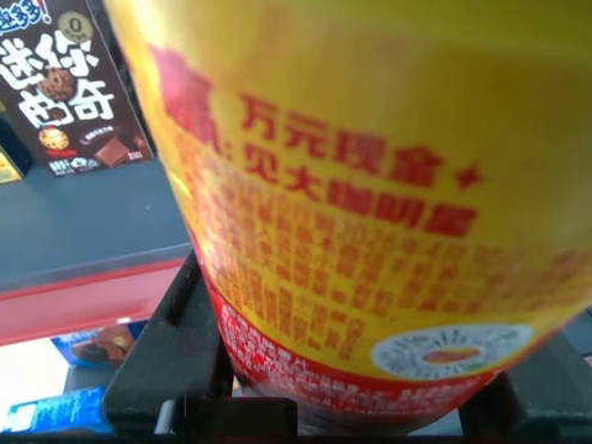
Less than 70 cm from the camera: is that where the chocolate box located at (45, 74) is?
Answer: Yes.
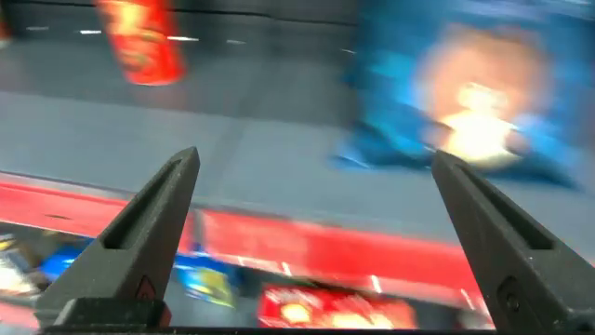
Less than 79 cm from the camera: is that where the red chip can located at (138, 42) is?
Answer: Yes.
